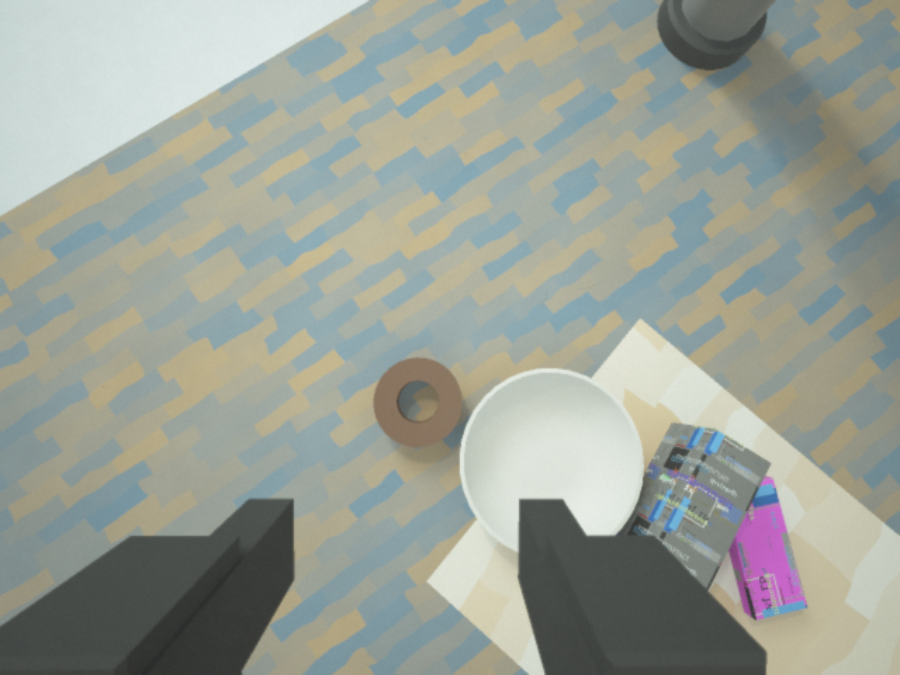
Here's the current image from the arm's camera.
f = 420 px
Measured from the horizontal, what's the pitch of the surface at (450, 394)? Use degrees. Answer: 0°.
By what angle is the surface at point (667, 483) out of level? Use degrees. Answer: 90°.
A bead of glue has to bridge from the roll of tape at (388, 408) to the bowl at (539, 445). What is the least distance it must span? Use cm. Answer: 1.1 centimeters.
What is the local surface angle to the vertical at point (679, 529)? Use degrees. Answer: 90°.
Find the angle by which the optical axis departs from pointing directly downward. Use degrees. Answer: 7°.
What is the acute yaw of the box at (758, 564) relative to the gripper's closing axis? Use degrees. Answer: 79°.
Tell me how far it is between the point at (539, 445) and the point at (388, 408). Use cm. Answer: 12.2 centimeters.
